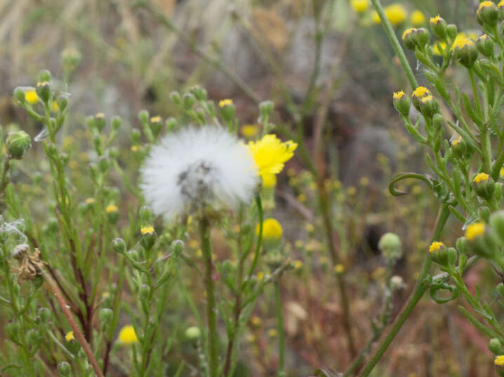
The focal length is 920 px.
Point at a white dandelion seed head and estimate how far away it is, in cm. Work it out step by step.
Location: (198, 171)
Edge pixels: (141, 182), (255, 163)
Size in pixels = √((255 - 141)² + (182 - 163)²) = 116 px
Actual size ≈ 2.7 cm
Distance = focal length · actual size / size in pixels = 920 · 2.7 / 116 = 21.4 cm
